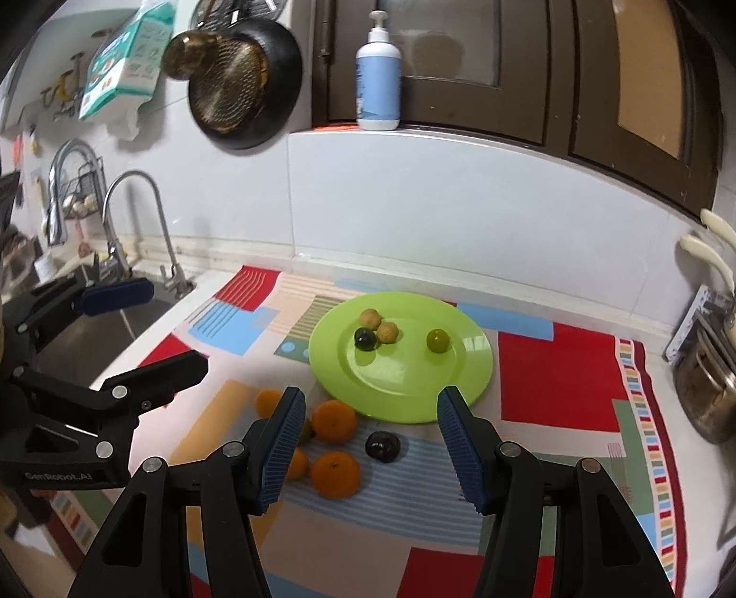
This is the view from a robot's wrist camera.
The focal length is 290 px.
viewer distance to the green plate @ (467,372)	31.3 cm
viewer distance to the spot at (524,403)	28.6 cm
viewer distance to the dark plum @ (383,445)	22.8 cm
